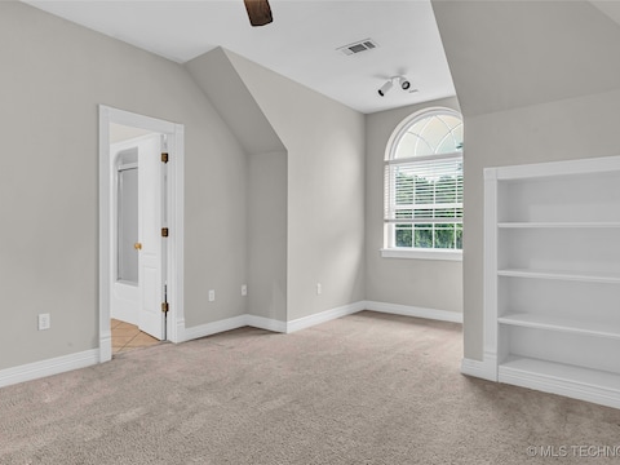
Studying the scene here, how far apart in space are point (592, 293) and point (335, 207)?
2.91 m

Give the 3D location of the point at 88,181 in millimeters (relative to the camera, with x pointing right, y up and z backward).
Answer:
(-1791, 412, -3338)

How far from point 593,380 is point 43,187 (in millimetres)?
4076

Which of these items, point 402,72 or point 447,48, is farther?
point 402,72

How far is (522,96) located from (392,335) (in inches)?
101

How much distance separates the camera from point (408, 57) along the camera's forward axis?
3.81 metres

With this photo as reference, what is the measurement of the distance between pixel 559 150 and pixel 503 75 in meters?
0.64

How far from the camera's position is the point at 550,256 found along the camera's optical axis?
9.95 feet

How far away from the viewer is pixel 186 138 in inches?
160

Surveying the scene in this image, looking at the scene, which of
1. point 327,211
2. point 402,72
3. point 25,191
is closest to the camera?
point 25,191

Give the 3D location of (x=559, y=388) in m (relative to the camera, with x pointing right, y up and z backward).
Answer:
(1.67, -1.04, -2.75)

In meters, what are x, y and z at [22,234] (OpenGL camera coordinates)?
(-2.06, -0.01, -2.96)

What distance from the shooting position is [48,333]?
3098 mm

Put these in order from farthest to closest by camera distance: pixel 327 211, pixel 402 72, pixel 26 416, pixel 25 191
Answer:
pixel 327 211, pixel 402 72, pixel 25 191, pixel 26 416

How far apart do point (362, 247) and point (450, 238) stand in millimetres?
1158

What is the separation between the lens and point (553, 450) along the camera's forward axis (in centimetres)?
208

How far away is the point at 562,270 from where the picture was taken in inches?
117

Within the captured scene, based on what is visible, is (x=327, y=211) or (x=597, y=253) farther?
(x=327, y=211)

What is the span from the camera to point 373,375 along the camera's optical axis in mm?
3155

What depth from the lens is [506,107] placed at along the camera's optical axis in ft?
9.69

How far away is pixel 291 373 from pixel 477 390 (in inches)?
52.7

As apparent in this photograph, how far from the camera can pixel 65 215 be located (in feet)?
10.5

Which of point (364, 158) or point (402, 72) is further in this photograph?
point (364, 158)
